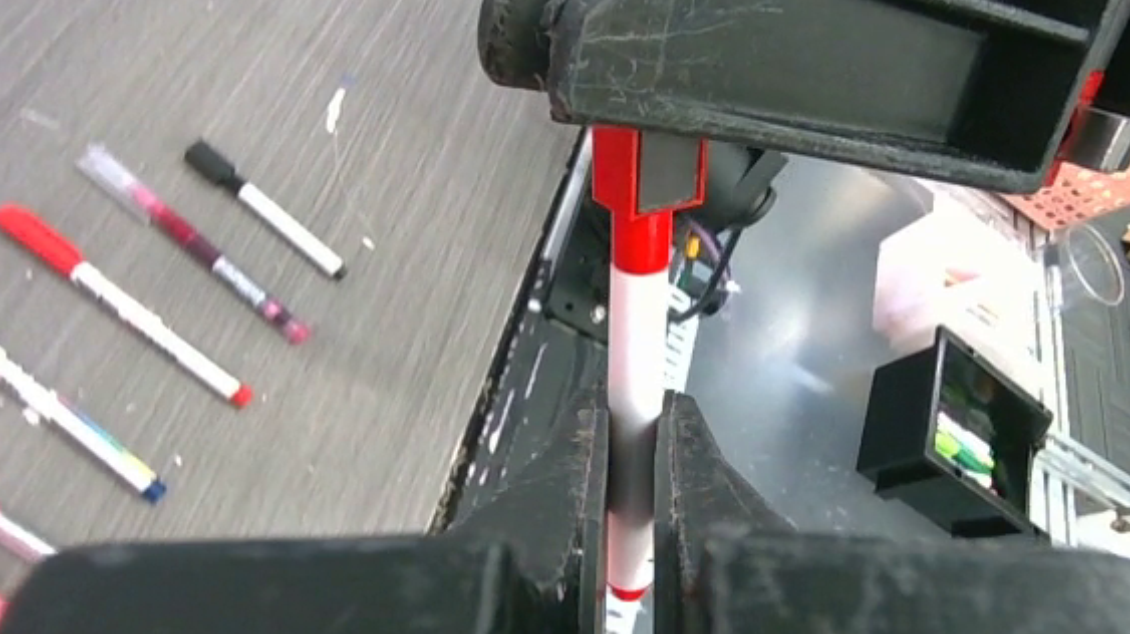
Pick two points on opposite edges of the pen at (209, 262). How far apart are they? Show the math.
Actual size ≈ 14.3 cm
Edge pixels: (86, 153), (299, 342)
Size in the image = √((299 - 86)² + (342 - 153)²) = 285 px
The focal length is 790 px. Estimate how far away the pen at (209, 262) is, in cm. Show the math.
Depth = focal length · actual size / size in the image = 790 · 14.3 / 285 = 39.6 cm
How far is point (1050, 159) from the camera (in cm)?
12.0
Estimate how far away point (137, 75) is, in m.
0.430
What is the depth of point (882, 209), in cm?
76.9
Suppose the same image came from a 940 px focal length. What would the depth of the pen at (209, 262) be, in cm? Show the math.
Depth = focal length · actual size / size in the image = 940 · 14.3 / 285 = 47.2 cm
